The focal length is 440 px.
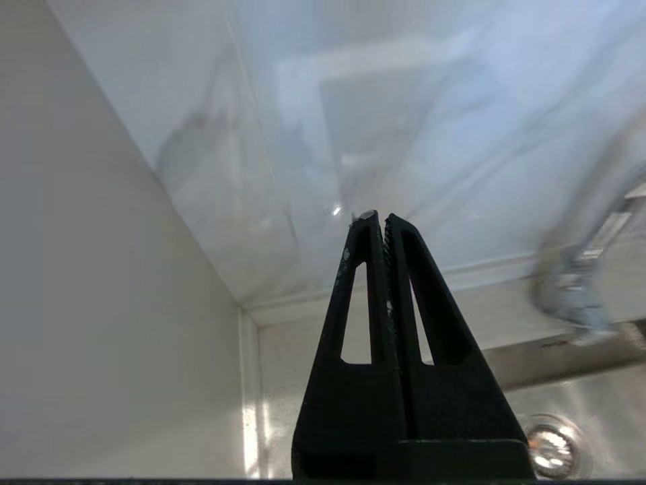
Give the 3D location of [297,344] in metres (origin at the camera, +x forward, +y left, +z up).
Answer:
(0.598, 0.034, -0.138)

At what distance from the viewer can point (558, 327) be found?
0.57m

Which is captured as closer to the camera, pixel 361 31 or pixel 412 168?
pixel 361 31

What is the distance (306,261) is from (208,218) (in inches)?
5.20

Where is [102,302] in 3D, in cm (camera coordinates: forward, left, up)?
(31.0, 15.2, -4.1)

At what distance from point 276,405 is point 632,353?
0.57m

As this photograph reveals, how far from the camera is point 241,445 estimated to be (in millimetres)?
493

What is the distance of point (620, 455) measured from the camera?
2.153 ft

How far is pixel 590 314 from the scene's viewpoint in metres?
0.53

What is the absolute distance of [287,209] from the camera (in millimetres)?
465

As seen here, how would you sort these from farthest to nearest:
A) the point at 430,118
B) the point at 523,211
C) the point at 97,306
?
the point at 523,211
the point at 430,118
the point at 97,306

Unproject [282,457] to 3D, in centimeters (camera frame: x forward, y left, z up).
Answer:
(52.2, 4.7, -25.6)

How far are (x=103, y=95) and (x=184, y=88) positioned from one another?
6.1 centimetres

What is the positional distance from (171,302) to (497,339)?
0.41 metres

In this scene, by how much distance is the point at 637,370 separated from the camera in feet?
2.35

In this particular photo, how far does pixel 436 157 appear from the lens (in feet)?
1.40

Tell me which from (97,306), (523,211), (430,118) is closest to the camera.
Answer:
(97,306)

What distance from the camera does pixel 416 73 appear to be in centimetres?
35.2

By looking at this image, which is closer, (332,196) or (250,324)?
(332,196)

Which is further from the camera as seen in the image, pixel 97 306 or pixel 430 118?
pixel 430 118

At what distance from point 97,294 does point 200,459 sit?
0.19 metres

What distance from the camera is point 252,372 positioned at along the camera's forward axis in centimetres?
56.6

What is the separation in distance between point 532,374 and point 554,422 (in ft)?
0.30
